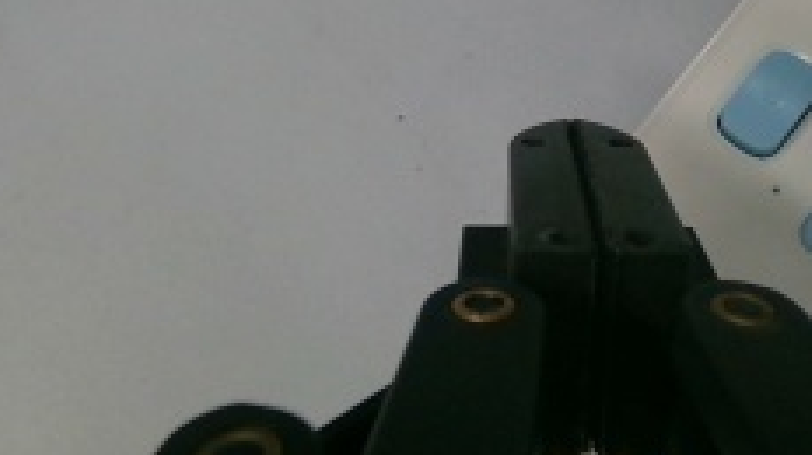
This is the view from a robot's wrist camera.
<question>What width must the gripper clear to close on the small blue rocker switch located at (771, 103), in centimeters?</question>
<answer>It's about 1.2 cm across.</answer>
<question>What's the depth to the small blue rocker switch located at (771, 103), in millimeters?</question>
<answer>The small blue rocker switch located at (771, 103) sits about 129 mm away.</answer>
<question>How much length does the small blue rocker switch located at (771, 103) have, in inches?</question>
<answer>I'd guess 0.7 in.</answer>
